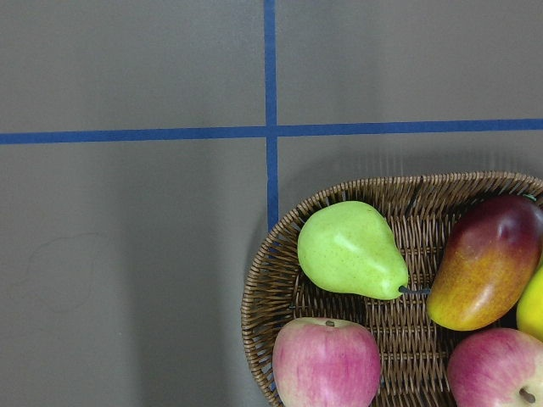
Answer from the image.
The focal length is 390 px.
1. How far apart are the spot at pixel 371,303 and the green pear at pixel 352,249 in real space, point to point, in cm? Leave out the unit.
8.0
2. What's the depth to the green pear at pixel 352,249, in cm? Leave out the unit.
29.1
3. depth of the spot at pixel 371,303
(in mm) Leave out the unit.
344
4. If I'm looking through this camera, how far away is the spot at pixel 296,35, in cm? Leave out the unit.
35.6
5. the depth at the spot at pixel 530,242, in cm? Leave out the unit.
29.1
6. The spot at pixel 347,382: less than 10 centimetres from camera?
No
